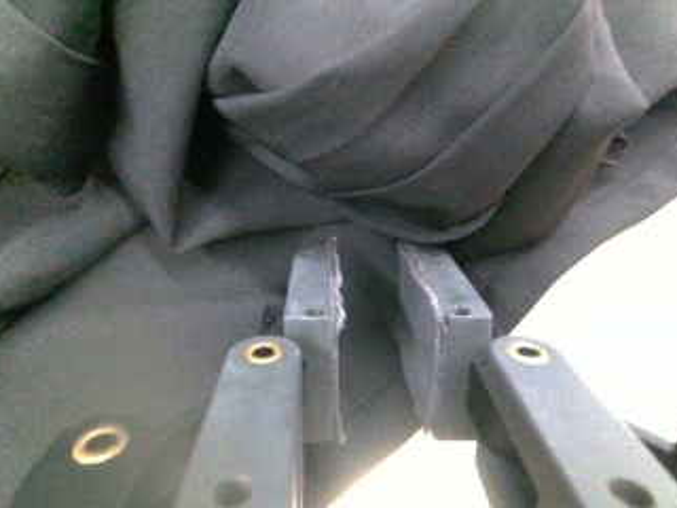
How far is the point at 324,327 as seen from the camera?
76 millimetres

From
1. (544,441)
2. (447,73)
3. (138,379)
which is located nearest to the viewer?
(544,441)

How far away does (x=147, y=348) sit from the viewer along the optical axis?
11.8 cm

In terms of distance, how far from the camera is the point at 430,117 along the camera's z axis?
0.271ft

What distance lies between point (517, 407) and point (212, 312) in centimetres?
8.7

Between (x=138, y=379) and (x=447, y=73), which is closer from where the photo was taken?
(x=447, y=73)

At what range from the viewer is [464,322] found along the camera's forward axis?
7.7 cm

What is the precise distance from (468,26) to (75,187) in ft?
0.38

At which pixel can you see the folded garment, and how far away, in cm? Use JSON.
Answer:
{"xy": [388, 117], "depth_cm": 8.2}

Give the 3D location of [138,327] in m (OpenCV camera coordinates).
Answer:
(-0.053, 0.019, 0.121)

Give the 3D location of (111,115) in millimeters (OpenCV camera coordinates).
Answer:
(-54, -33, 108)

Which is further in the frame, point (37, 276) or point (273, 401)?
point (37, 276)

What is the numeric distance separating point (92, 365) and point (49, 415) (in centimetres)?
1.4

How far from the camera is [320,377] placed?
0.08 meters

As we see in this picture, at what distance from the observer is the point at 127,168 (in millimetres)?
112

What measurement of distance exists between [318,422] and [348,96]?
0.06 m

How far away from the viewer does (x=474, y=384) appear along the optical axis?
0.08 meters

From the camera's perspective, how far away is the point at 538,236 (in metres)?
0.12
